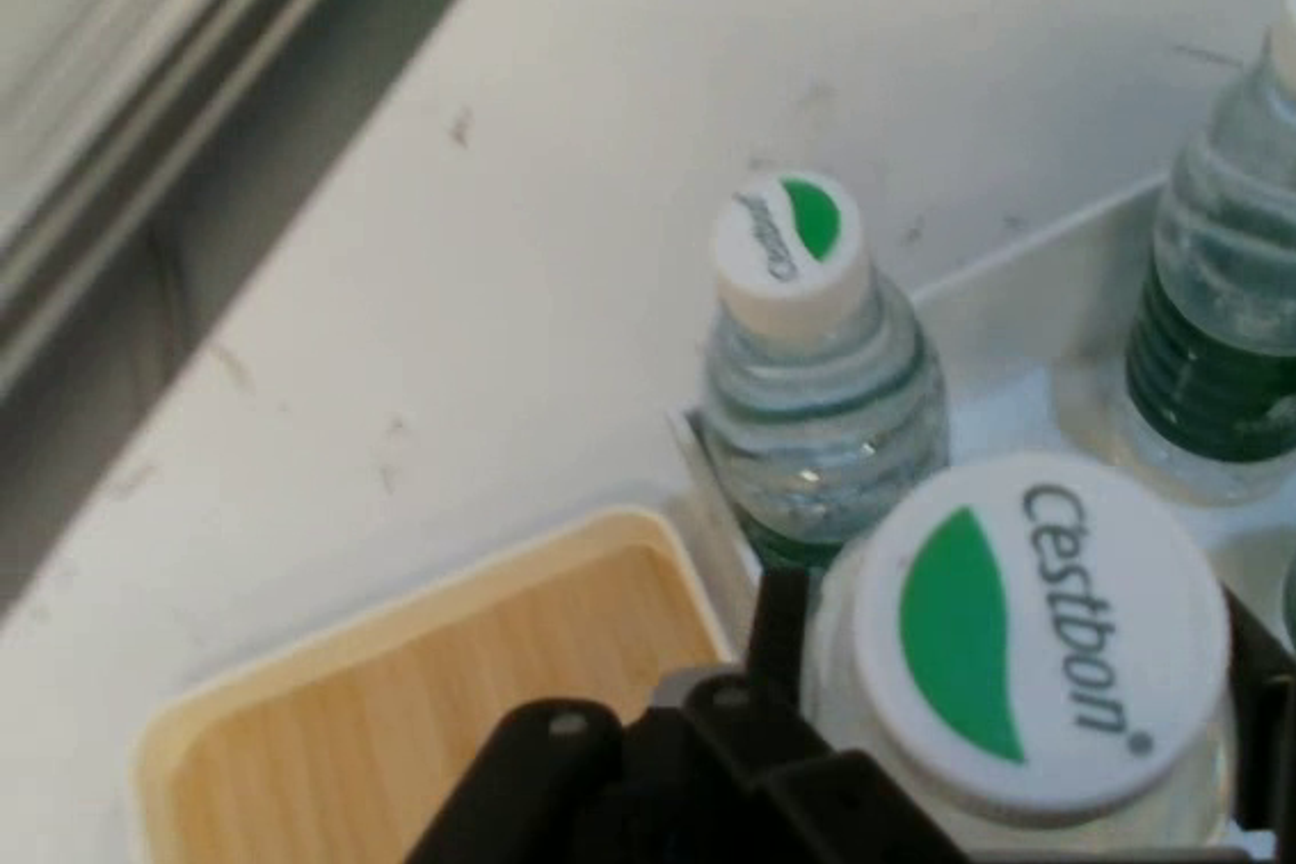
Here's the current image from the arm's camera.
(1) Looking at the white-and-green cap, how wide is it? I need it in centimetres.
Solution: 4.0
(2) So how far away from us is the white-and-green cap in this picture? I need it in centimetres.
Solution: 14.7
